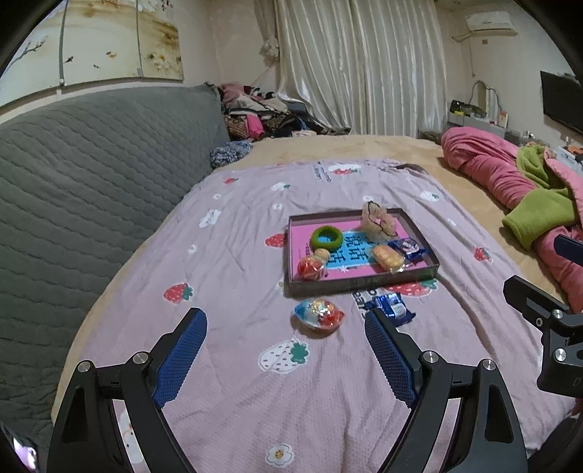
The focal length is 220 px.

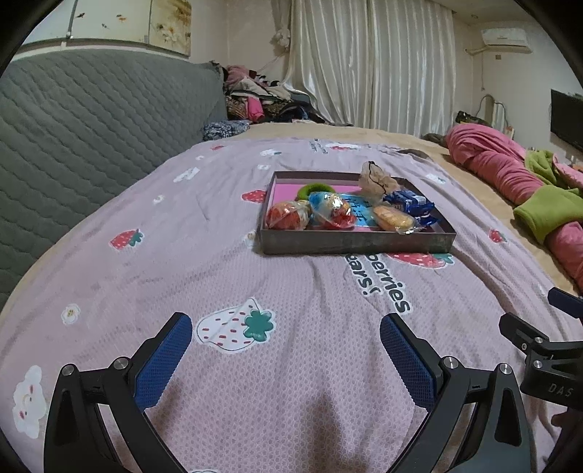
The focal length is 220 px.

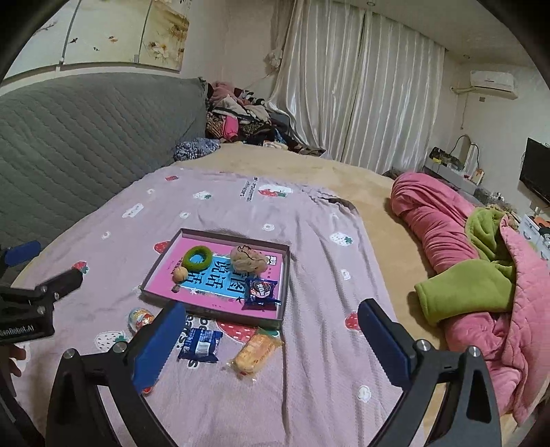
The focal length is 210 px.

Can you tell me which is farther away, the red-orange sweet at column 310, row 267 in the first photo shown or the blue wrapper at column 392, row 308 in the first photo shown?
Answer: red-orange sweet
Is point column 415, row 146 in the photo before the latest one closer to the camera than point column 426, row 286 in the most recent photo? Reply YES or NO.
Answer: NO.
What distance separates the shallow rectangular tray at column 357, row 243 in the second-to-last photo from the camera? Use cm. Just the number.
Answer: 29.2
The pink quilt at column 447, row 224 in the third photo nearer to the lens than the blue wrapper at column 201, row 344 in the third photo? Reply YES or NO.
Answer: NO.
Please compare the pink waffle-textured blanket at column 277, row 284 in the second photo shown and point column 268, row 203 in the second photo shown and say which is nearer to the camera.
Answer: pink waffle-textured blanket at column 277, row 284 in the second photo shown
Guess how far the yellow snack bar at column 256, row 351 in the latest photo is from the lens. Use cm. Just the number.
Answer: 30.8
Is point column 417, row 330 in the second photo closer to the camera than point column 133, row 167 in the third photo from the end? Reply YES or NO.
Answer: YES.
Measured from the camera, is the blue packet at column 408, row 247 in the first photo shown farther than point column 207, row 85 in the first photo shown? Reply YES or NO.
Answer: NO.
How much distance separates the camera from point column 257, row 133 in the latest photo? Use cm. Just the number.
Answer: 176.1
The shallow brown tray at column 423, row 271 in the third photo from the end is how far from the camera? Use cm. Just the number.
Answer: 37.6
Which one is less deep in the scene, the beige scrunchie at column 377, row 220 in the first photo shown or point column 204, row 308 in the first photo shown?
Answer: point column 204, row 308 in the first photo shown
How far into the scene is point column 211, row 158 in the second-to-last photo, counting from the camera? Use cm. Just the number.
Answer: 63.8
